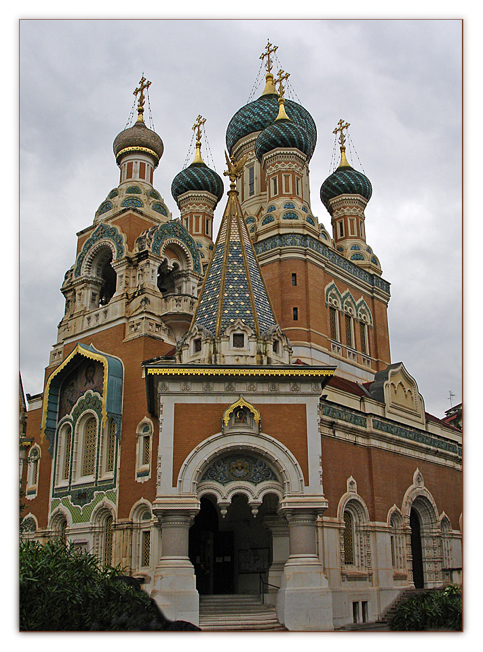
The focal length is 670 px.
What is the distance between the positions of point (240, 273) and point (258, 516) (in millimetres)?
5012

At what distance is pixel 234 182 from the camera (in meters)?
14.4

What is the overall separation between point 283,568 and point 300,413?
107 inches

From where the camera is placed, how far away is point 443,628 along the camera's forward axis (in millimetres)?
8961

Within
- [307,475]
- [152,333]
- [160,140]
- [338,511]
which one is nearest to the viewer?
[307,475]

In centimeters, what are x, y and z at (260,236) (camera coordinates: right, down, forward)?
(60, -277, 2077)

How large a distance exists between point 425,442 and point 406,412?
3.10 ft

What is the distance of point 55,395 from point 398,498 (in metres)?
9.55

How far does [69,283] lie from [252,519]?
9.60 meters

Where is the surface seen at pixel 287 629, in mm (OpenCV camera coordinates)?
(713, 4649, 10281)

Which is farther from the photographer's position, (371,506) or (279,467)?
(371,506)

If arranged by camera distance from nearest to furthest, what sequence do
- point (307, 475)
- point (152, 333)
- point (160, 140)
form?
point (307, 475) → point (152, 333) → point (160, 140)

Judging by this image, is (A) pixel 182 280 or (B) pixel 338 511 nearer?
(B) pixel 338 511

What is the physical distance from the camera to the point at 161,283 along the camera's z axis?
814 inches

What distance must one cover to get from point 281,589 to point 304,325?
9336mm

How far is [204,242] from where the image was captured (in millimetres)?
24734

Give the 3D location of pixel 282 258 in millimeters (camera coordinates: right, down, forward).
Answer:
(1226, -2017, 20016)

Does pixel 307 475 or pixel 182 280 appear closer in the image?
pixel 307 475

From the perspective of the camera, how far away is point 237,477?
11484 millimetres

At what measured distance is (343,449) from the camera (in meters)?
15.4

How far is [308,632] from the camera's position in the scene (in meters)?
8.71

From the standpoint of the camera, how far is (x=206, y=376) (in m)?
11.8

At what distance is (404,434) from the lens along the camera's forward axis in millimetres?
17500
